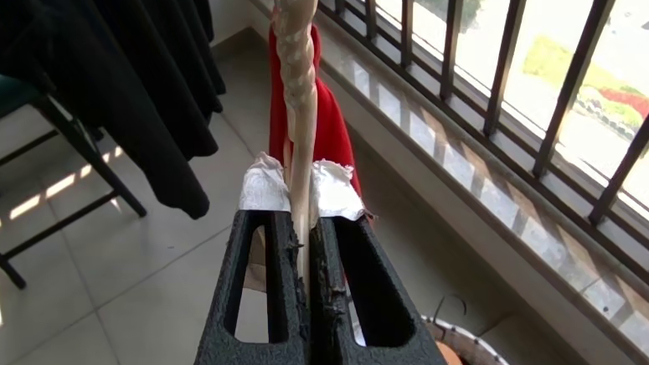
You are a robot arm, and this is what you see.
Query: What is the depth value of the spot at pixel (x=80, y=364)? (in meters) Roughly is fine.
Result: roughly 1.35 m
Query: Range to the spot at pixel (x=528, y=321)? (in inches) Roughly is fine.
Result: roughly 49 in
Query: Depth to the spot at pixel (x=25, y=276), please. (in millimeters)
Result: roughly 1538 mm
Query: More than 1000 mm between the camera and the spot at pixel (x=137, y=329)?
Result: yes
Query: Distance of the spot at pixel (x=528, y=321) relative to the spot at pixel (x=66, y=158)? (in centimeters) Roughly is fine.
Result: roughly 150 cm
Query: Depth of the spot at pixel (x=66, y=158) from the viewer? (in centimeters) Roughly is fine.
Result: roughly 179 cm
